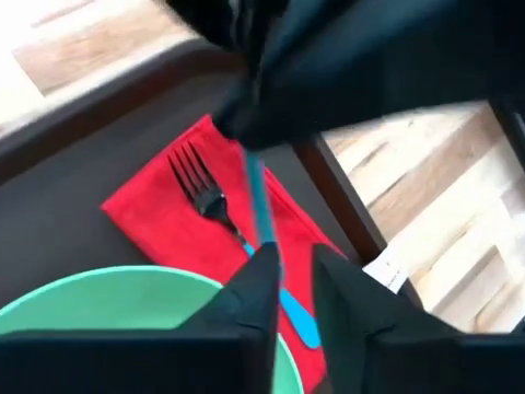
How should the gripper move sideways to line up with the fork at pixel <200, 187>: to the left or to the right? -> left
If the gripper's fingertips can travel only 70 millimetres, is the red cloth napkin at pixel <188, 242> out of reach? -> yes
